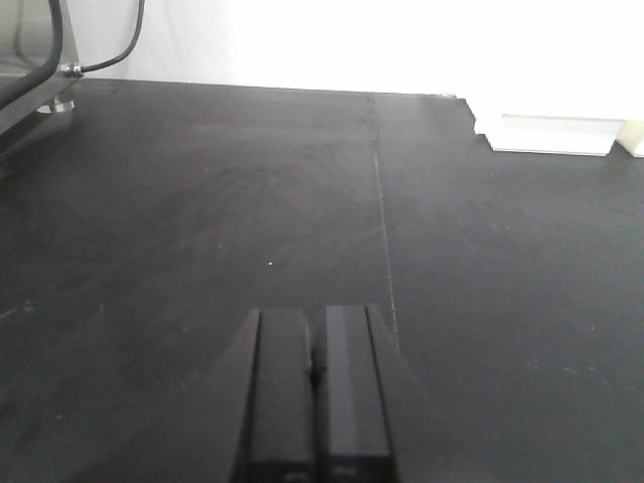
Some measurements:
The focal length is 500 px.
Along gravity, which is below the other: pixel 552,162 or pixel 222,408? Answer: Pixel 552,162 is lower.
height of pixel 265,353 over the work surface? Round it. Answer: Its height is 6 inches.
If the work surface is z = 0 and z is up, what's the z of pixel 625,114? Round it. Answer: Its height is 2 inches.
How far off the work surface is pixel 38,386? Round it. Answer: It's 0 inches up.
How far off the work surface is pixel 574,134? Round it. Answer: It's 1 inch up.
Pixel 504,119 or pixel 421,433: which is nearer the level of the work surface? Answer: Pixel 504,119 is lower.
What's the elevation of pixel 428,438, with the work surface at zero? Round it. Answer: It's 7 inches up.
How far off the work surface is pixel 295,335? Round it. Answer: Its height is 6 inches.
